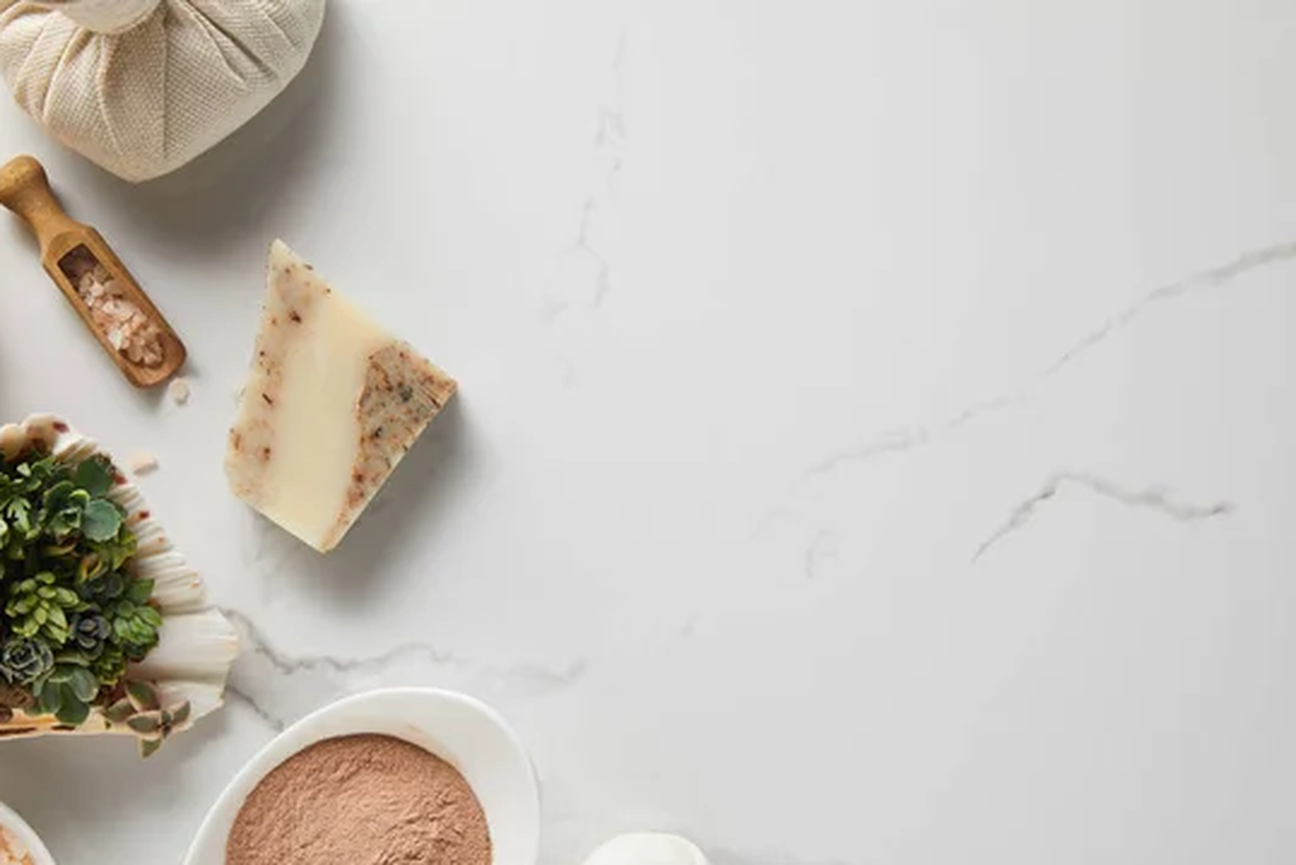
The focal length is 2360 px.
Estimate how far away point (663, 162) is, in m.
0.72
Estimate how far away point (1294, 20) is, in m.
0.71
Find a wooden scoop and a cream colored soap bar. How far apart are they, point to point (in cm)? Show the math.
Wooden scoop: pixel (92, 278), depth ≈ 71.7 cm
Cream colored soap bar: pixel (324, 408), depth ≈ 70.7 cm
Offset across the image ≈ 8.2 cm
Depth offset = 71.7 − 70.7 = 1.0 cm
Straight-line distance = √(offset across the image² + depth offset²) = √(8.2² + 1.0²) = 8.3 cm
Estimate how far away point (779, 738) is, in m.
0.72
